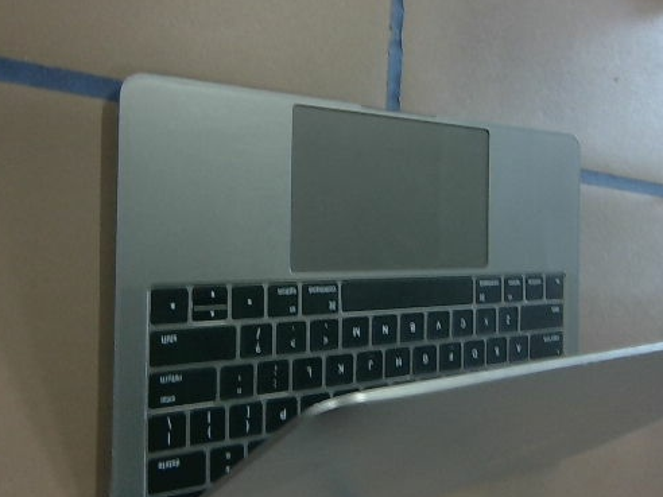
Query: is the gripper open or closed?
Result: you can't tell, since no gripper is visible in the photo.
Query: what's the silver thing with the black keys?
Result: a laptop
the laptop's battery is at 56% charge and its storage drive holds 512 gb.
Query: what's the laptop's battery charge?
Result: 56%
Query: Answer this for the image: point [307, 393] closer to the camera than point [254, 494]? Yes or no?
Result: no
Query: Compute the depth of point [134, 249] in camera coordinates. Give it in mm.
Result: roughly 275 mm
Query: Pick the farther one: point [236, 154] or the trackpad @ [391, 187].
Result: the trackpad @ [391, 187]
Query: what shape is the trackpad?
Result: a rectangle
